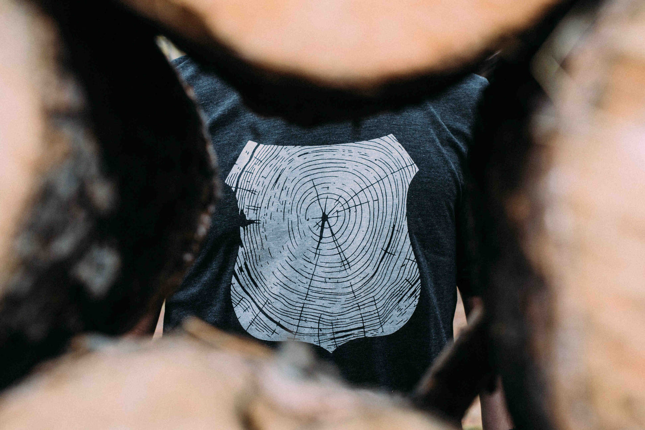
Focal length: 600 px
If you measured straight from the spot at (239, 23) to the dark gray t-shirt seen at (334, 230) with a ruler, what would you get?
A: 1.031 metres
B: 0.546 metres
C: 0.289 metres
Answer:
B
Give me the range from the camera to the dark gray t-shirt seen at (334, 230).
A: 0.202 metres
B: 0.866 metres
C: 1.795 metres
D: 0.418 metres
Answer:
B
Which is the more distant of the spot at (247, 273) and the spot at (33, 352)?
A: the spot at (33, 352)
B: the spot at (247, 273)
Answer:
B
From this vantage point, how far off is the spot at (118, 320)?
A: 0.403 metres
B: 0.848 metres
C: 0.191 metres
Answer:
A
